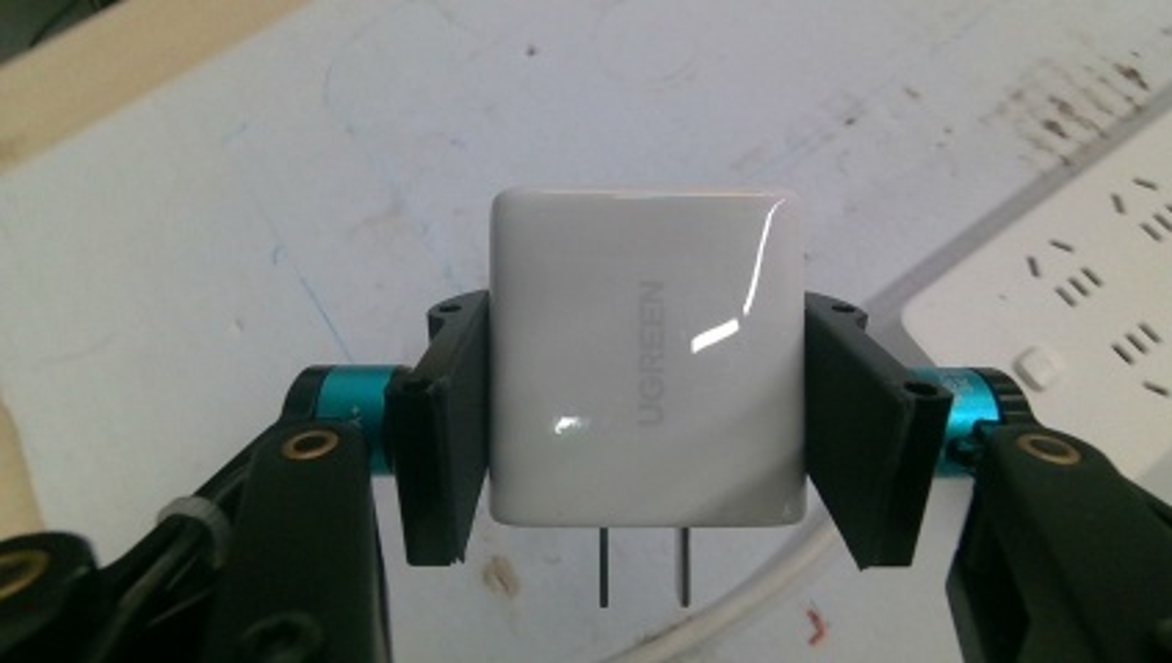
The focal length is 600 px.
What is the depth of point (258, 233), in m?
0.265
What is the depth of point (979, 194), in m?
0.251
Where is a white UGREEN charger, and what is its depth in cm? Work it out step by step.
Position in the image: (648, 288)
Edge pixels: (648, 191), (648, 526)
Apparent size = 526 − 191 = 335 px
Actual size ≈ 5.3 cm
Depth = focal length × actual size / apparent size = 600 × 5.3 / 335 = 9.5 cm
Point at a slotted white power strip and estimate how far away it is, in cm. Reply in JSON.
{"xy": [1048, 310], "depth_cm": 20.7}
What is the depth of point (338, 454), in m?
0.070
